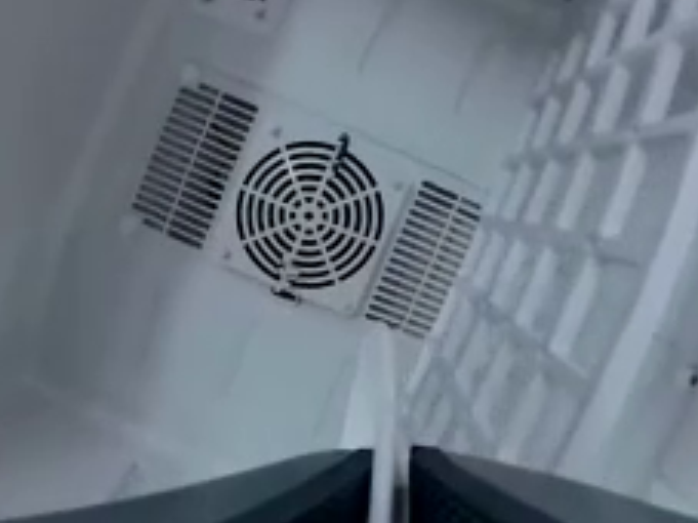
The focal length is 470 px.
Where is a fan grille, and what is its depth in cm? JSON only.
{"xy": [305, 204], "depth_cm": 24.5}
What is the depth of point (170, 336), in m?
0.250
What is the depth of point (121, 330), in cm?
24.6
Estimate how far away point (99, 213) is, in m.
0.239
